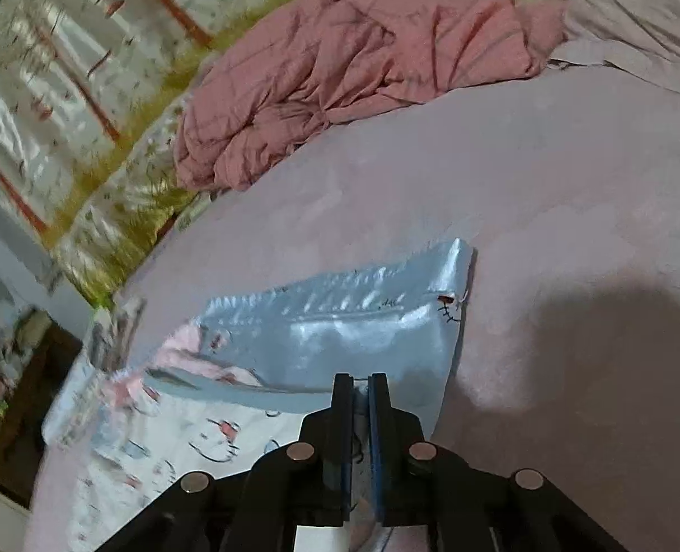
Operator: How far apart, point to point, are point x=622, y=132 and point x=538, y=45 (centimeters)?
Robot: 19.7
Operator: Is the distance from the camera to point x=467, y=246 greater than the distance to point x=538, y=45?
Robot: Nope
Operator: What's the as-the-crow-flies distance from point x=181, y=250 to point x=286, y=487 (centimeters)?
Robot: 79.8
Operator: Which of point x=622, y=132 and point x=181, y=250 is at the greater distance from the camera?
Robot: point x=181, y=250
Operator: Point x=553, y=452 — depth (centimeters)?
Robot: 9.0
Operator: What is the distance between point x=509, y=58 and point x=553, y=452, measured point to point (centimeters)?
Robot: 37.8
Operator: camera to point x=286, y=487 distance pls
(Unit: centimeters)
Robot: 6.3
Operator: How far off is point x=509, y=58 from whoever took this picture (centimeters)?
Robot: 28.9
